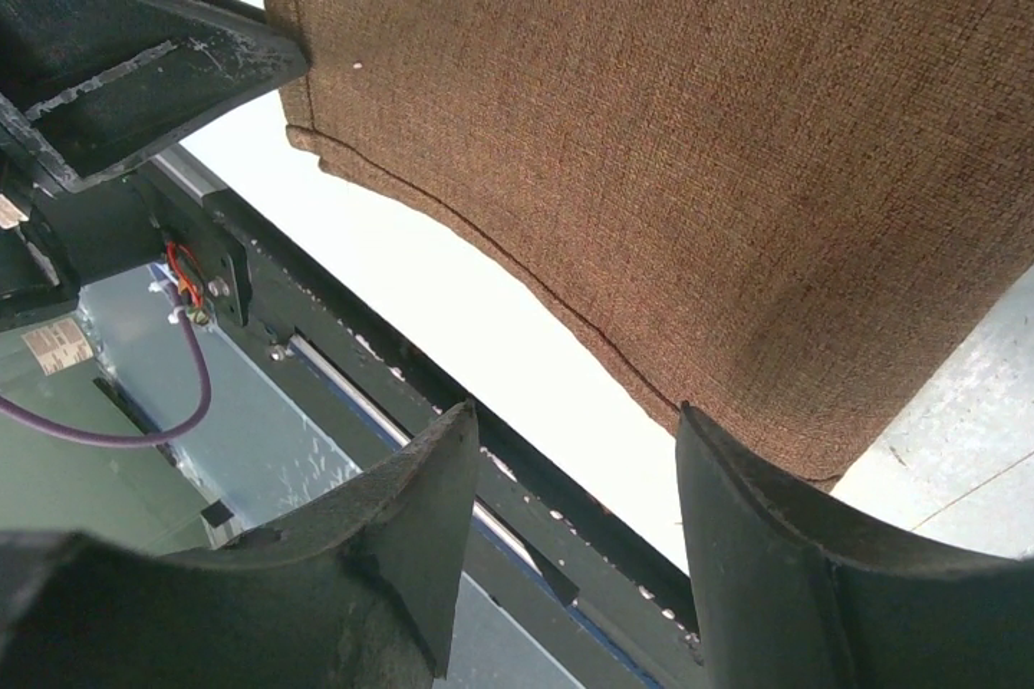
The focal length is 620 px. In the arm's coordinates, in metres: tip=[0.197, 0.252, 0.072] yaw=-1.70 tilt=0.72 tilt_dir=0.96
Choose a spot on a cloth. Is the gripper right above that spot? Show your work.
Cloth: at (769, 183)
Going straight down, the gripper lands at: (674, 334)
Error right in the picture: about 0.020 m
Error up in the picture: about 0.050 m
Picture right, in the arm's axes = (cos(yaw), sin(yaw)) = (cos(-1.70), sin(-1.70)) = (-0.129, -0.992)
Picture up, in the arm's axes = (-sin(yaw), cos(yaw)) = (0.992, -0.129)
Move = error right * picture right + error up * picture up = 0.020 * (-0.129, -0.992) + 0.050 * (0.992, -0.129) = (0.047, -0.026) m
Goal = tip + move = (0.197, 0.252) + (0.047, -0.026) = (0.244, 0.226) m
Length of the move = sqrt(0.047^2 + (-0.026)^2) = 0.054 m
Lined up (within 0.02 m)? 0.054 >= 0.02, so no
